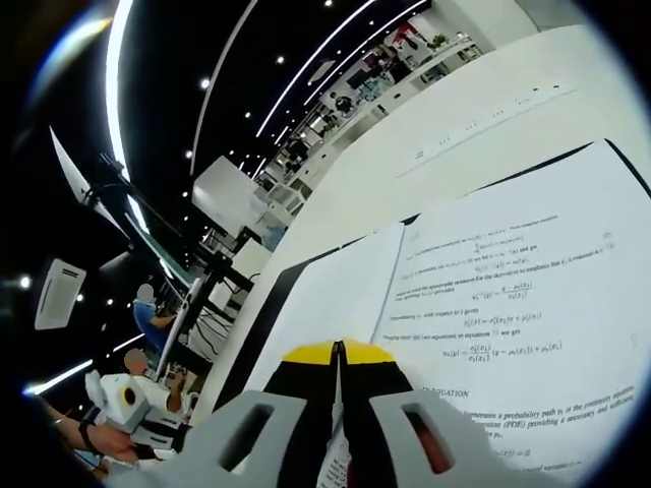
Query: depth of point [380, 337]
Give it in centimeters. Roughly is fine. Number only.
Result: 13
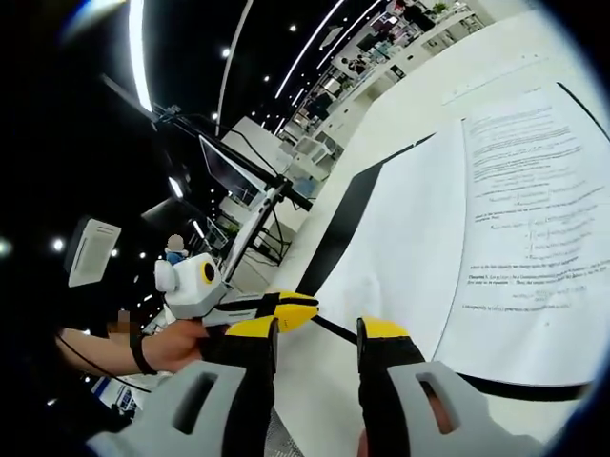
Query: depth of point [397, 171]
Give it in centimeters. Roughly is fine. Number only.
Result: 29
